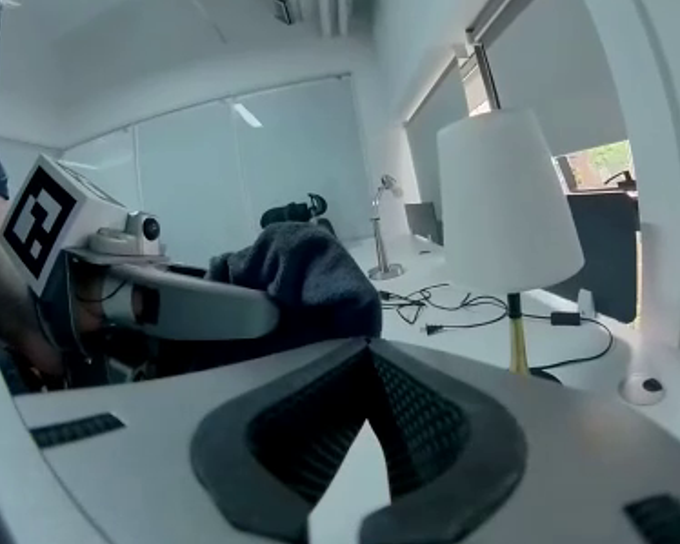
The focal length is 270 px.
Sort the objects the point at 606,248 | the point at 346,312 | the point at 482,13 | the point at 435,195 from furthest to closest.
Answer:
1. the point at 435,195
2. the point at 482,13
3. the point at 606,248
4. the point at 346,312

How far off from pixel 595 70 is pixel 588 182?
0.566 metres

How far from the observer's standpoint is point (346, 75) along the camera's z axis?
6.926ft

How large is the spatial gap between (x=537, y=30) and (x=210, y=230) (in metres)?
2.737

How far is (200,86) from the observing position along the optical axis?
216.4 cm

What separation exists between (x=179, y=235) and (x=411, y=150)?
7.659 ft

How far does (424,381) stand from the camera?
8.2cm

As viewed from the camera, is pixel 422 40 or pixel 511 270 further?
pixel 422 40

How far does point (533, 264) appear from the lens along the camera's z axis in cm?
21.4

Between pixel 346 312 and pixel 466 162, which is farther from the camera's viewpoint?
pixel 466 162

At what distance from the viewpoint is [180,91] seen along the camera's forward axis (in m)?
2.180

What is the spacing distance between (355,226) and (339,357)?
7.857ft

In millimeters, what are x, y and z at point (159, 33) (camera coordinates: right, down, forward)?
(-2038, -2338, 1993)

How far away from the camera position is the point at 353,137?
7.428 ft

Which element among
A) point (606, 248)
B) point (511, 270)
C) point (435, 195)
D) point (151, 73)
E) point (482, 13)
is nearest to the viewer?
point (511, 270)

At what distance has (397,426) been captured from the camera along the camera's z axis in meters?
0.095

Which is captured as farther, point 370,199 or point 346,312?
point 370,199

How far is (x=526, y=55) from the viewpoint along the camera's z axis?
632 mm

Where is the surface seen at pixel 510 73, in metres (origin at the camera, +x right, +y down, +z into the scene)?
(0.653, -0.748, 0.757)

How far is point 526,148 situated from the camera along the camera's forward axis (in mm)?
199

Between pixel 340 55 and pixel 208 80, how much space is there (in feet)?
4.319

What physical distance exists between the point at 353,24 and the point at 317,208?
187.1cm

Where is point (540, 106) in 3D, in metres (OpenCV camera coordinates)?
(0.690, -0.546, 0.679)
